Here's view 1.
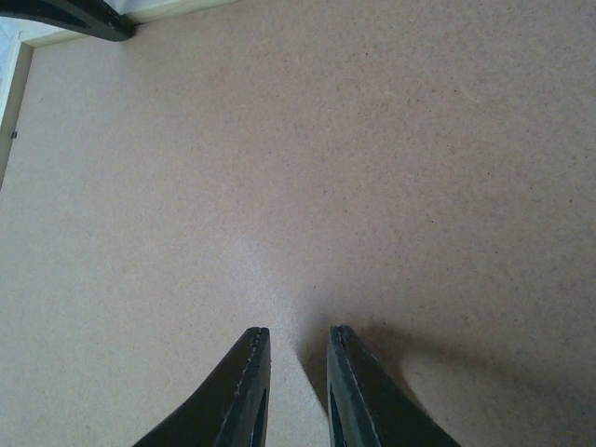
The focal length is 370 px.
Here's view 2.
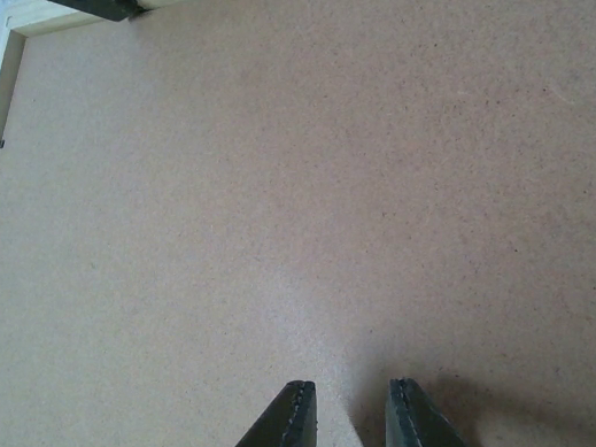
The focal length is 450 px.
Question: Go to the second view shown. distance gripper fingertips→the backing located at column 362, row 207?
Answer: 2.0 inches

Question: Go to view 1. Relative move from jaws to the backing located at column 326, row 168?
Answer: Right by 0.3 inches / up by 1.4 inches / forward by 1.6 inches

